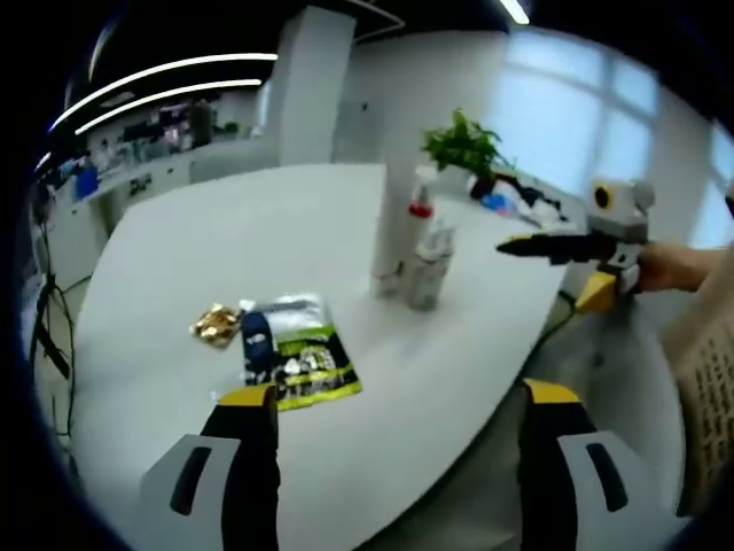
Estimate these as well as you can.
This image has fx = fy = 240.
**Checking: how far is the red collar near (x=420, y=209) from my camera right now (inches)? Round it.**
Estimated at 12 in.

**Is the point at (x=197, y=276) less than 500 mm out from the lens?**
yes

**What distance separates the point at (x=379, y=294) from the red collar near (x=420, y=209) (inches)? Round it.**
Approximately 5 in.

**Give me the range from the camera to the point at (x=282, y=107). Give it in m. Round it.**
Approximately 1.89 m.

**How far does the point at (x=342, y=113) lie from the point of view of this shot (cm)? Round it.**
286 cm from the camera.

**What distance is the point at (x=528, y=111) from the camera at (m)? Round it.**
It's roughly 1.53 m from the lens.

